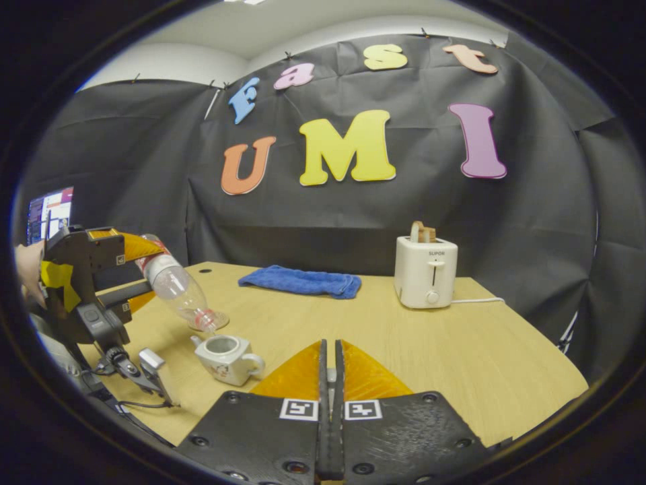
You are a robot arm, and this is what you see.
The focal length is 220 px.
Point to the folded blue towel, then give the depth in inches. Format: JSON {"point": [300, 279], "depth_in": 25.5}
Point 308,339 or point 390,170, farther from camera? Format: JSON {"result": "point 390,170"}
Where in the image do you see a wooden table, and how far from the camera (in inches)? Format: JSON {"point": [440, 350], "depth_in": 10.3}
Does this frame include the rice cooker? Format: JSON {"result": false}
Point 442,390 is how far from the camera (inches)? Format: JSON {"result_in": 6.7}
Point 212,157 is further than the teapot at 226,356 by how much (inches)? Format: JSON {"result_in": 32.1}
